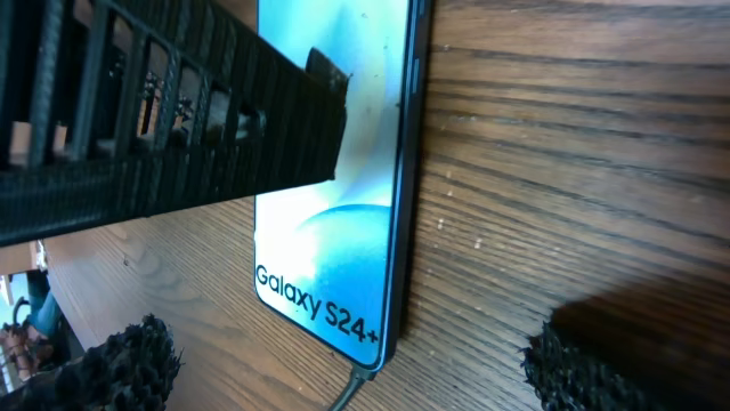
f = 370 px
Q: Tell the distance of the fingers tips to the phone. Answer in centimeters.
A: Around 4.5cm
